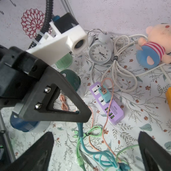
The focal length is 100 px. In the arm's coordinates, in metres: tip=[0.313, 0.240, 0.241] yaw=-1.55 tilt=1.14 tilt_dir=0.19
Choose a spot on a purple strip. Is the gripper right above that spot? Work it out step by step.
Purple strip: pixel (114, 113)
Spot straight below the gripper: (124, 153)
Offset right in the image ≈ -0.010 m
Offset up in the image ≈ 0.094 m
Image right, in the arm's axes = (cos(yaw), sin(yaw)) = (cos(-1.55), sin(-1.55)) = (0.021, -1.000)
Image up, in the arm's axes = (-sin(yaw), cos(yaw)) = (1.000, 0.021)
Move = offset right × image right + offset up × image up = -0.010 × (0.021, -1.000) + 0.094 × (1.000, 0.021) = (0.094, 0.012) m
Goal = tip + move = (0.313, 0.240) + (0.094, 0.012) = (0.407, 0.252) m
Distance to move = √(0.094² + 0.012²) = 0.095 m
Lined up (within 0.02 m)? 0.095 ≥ 0.02, so no
